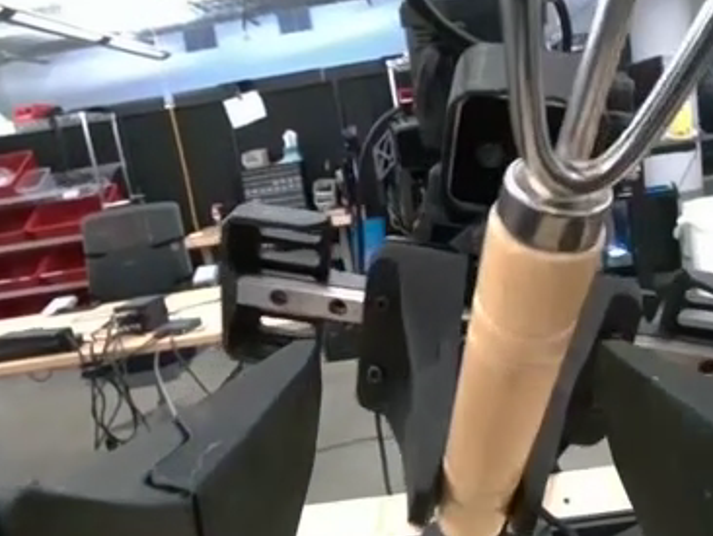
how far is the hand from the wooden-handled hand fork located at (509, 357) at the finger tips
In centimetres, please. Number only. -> 1.0
